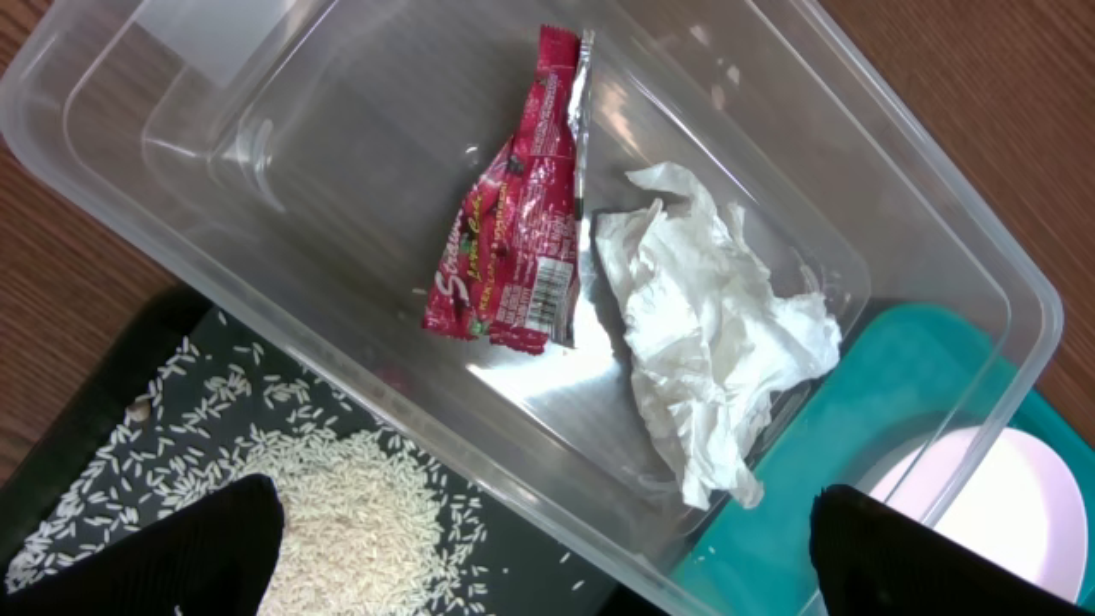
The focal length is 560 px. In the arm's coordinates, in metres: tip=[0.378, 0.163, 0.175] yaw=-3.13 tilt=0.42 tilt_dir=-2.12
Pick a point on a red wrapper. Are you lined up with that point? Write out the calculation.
Red wrapper: pixel (503, 291)
Spot straight below the gripper: (466, 341)
Gap right in the image ≈ 0.015 m
Gap up in the image ≈ 0.025 m
Image right, in the arm's axes = (cos(yaw), sin(yaw)) = (cos(-3.13), sin(-3.13)) = (-1.000, -0.012)
Image up, in the arm's axes = (-sin(yaw), cos(yaw)) = (0.012, -1.000)
Move = gap right × image right + gap up × image up = 0.015 × (-1.000, -0.012) + 0.025 × (0.012, -1.000) = (-0.015, -0.025) m
New position = tip + move = (0.378, 0.163) + (-0.015, -0.025) = (0.363, 0.138) m
Distance to move = √((-0.015)² + (-0.025)²) = 0.029 m
Lined up (within 0.02 m)? 0.029 ≥ 0.02, so no
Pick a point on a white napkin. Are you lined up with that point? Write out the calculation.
White napkin: pixel (728, 343)
Spot straight below the gripper: (466, 341)
Gap right in the image ≈ 0.115 m
Gap up in the image ≈ 0.002 m
Image right, in the arm's axes = (cos(yaw), sin(yaw)) = (cos(-3.13), sin(-3.13)) = (-1.000, -0.012)
Image up, in the arm's axes = (-sin(yaw), cos(yaw)) = (0.012, -1.000)
Move = gap right × image right + gap up × image up = 0.115 × (-1.000, -0.012) + 0.002 × (0.012, -1.000) = (-0.115, -0.003) m
New position = tip + move = (0.378, 0.163) + (-0.115, -0.003) = (0.263, 0.160) m
Distance to move = √((-0.115)² + (-0.003)²) = 0.115 m
Lined up (within 0.02 m)? 0.115 ≥ 0.02, so no
